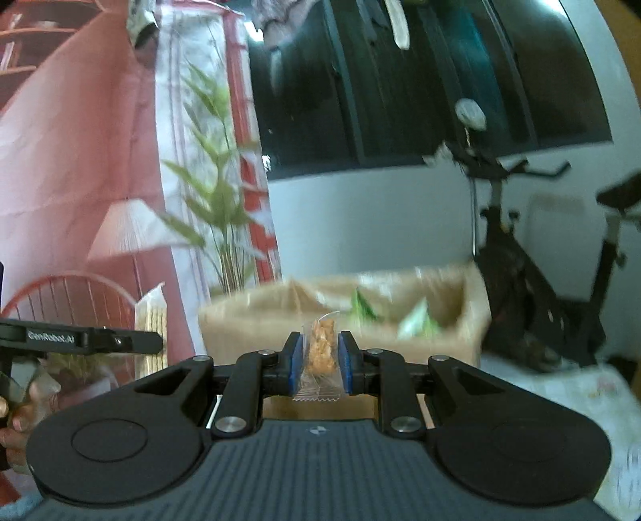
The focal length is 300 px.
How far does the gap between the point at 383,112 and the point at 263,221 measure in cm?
107.7

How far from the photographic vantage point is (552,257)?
1.06 meters

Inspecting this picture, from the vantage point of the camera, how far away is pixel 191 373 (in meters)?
0.08

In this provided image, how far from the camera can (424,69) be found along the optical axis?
1.52m

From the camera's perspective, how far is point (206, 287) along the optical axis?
0.76 m

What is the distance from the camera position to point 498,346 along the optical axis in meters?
1.20

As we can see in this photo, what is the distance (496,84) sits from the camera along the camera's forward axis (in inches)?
51.67

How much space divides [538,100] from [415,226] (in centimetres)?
96.9

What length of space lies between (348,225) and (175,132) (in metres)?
0.87

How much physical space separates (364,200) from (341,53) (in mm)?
875

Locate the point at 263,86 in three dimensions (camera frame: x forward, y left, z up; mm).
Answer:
(1343, 288, 940)

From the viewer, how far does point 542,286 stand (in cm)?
91.8

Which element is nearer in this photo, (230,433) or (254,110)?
(230,433)

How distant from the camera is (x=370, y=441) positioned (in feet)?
0.17

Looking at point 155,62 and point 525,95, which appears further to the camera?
point 525,95

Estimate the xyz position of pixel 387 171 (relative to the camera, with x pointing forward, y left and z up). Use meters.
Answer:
(1.387, -0.339, 0.464)

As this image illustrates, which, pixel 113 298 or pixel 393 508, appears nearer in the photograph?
pixel 393 508

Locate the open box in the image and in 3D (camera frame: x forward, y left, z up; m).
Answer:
(473,321), at (0.190, -0.110, -0.039)
